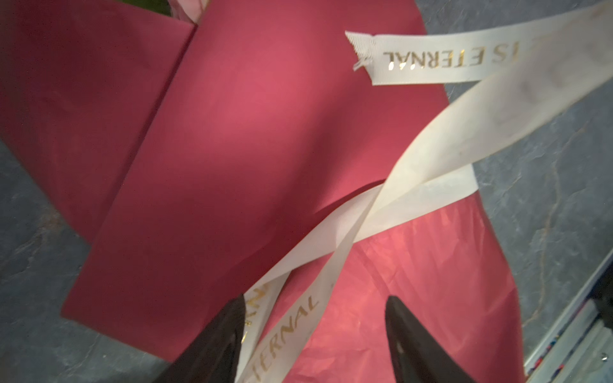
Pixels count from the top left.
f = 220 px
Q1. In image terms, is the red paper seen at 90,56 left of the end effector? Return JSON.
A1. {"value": true}

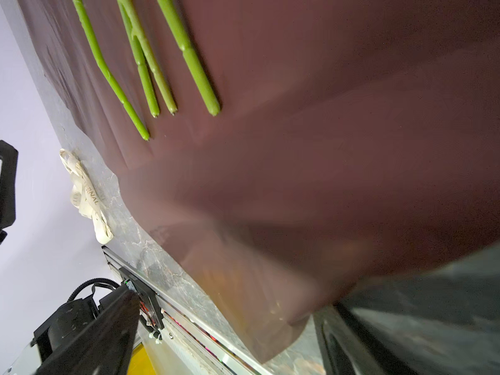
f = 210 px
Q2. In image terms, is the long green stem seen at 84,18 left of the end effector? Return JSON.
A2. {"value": true}

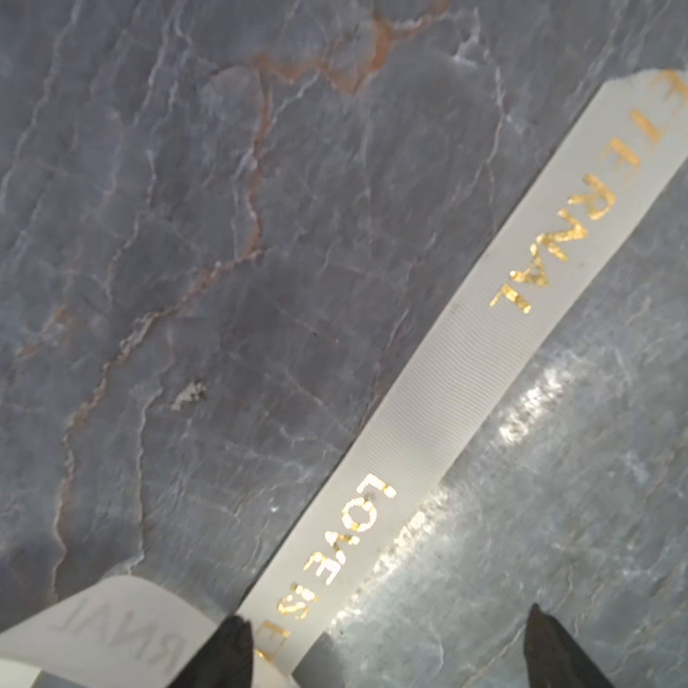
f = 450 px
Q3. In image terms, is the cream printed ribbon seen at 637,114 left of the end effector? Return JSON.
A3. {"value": false}

